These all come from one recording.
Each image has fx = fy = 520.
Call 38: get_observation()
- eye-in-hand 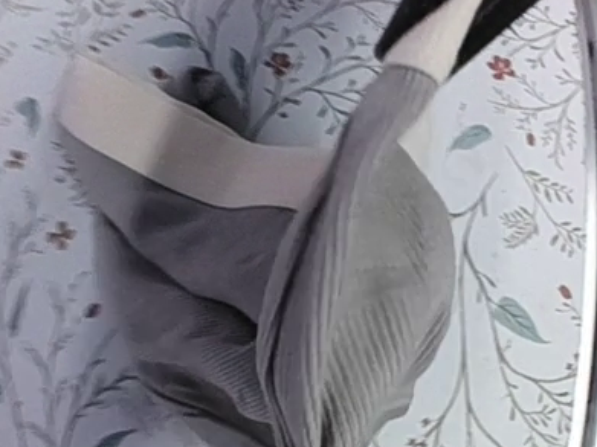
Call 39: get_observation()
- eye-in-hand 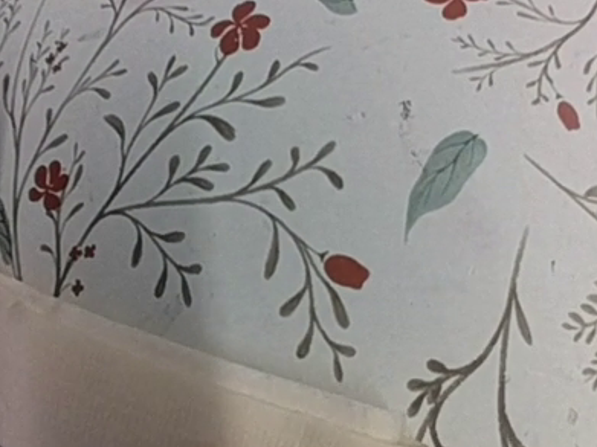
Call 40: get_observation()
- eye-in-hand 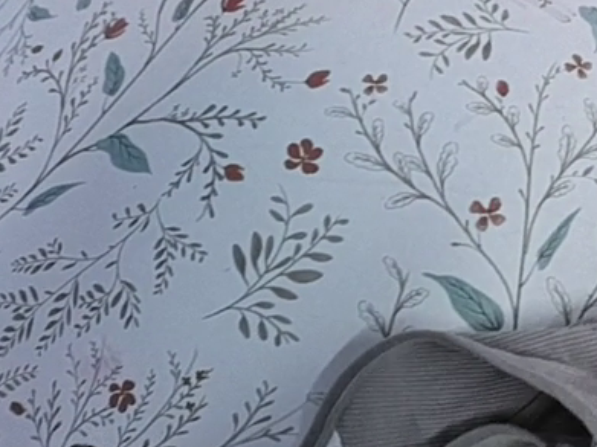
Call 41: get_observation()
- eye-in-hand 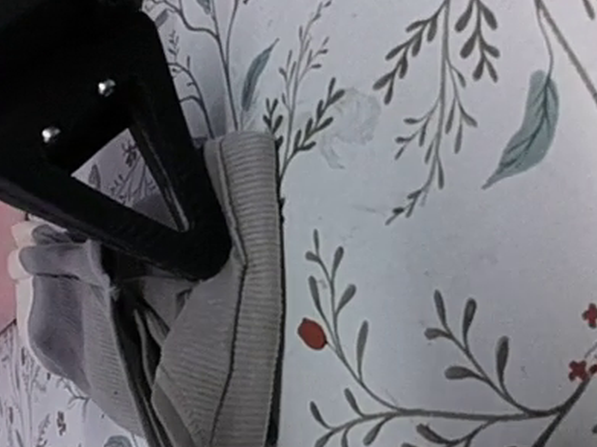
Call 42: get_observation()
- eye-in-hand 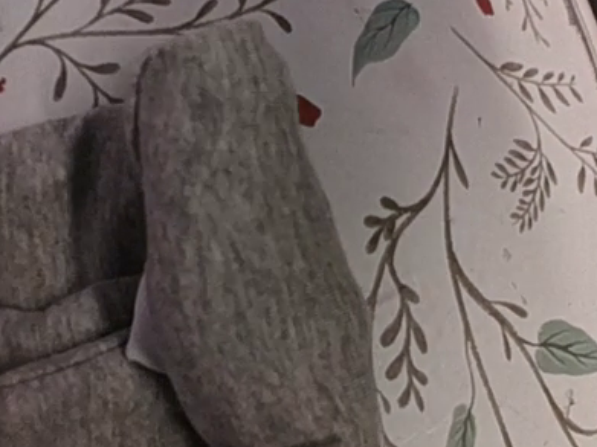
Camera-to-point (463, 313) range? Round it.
12 centimeters
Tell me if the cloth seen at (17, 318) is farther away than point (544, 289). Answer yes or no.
no
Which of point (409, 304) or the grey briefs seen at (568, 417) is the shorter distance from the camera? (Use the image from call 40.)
the grey briefs seen at (568, 417)
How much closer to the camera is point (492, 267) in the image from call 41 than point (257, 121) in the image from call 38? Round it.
16 centimeters
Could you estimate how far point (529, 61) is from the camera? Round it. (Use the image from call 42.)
14 centimeters
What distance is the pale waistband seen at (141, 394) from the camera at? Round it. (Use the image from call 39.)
12 centimeters
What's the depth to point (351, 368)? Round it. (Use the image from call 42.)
8 centimeters
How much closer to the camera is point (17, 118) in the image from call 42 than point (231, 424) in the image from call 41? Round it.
4 centimeters
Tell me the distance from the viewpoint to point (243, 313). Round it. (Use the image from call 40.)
20 centimeters
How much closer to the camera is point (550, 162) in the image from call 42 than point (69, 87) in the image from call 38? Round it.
10 centimeters
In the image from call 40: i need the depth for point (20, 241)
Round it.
25 centimeters
